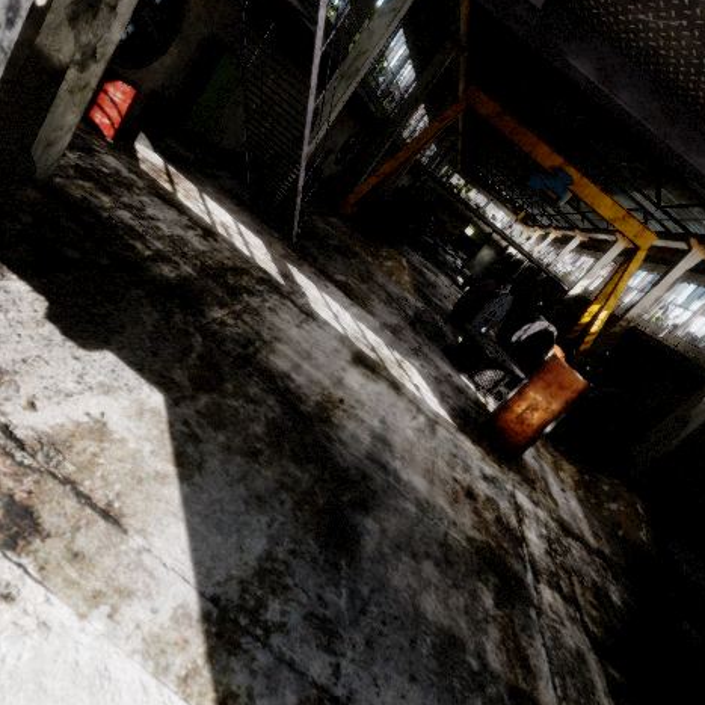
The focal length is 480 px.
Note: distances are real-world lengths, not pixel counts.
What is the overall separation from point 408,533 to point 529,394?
4280mm

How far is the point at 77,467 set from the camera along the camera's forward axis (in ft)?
10.9

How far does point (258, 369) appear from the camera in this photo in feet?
19.4

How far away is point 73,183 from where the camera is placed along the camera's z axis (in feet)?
21.6

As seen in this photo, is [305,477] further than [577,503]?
No

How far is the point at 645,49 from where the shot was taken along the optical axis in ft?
7.86

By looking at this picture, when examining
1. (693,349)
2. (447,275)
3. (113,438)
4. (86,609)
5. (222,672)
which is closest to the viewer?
(86,609)

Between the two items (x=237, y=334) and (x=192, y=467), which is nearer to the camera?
(x=192, y=467)

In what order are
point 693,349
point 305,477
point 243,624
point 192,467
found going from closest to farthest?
point 243,624 → point 192,467 → point 305,477 → point 693,349

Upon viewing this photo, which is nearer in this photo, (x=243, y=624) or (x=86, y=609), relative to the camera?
(x=86, y=609)

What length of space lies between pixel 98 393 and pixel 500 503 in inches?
233

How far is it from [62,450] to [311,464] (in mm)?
2379

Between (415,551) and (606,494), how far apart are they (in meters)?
7.60

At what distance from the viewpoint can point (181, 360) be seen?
5.03 m

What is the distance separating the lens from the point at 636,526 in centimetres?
1034

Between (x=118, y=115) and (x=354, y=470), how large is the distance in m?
7.73

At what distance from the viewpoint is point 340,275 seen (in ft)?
39.8

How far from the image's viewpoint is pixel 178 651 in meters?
2.82

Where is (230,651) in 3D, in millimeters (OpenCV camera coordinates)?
(-748, 1836, 3012)

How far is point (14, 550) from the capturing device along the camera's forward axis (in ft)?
8.82

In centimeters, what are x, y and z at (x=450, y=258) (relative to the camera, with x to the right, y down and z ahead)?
(656, -624, 3192)

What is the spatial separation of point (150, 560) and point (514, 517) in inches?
229

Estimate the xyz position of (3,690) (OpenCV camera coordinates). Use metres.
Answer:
(-1.56, 1.52, 2.22)
